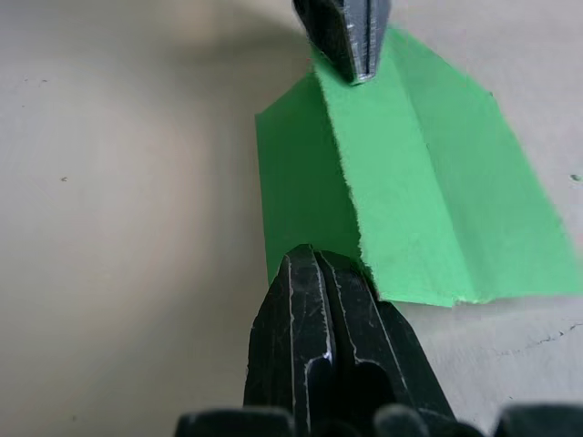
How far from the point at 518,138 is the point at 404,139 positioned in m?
0.054

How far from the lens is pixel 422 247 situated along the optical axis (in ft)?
0.306

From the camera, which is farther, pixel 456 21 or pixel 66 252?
pixel 456 21

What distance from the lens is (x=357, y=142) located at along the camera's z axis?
0.330ft

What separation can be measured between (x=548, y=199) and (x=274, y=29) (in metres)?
0.123

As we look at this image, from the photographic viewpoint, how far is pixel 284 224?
0.107 meters

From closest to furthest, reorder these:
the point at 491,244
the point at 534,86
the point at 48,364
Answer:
the point at 48,364 → the point at 491,244 → the point at 534,86

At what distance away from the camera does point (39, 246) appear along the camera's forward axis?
0.099 meters

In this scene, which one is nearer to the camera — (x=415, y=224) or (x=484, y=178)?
(x=415, y=224)

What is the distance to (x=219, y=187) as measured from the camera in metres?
0.114

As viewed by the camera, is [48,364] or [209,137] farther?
[209,137]

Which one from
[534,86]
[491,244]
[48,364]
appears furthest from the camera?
[534,86]

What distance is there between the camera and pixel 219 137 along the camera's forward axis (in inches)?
4.79

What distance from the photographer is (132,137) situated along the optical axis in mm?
118

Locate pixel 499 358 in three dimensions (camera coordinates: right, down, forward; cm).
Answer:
(5.7, 3.9, 9.6)

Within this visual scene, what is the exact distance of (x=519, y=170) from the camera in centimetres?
13.1

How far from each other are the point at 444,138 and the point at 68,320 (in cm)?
13.1

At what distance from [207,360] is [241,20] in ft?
0.429

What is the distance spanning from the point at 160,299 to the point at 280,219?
4.0cm

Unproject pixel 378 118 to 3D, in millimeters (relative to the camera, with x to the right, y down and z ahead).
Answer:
(27, -30, 109)

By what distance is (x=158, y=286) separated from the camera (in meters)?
0.098

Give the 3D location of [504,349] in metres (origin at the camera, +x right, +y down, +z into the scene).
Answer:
(0.059, 0.037, 0.098)

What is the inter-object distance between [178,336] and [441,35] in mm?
158
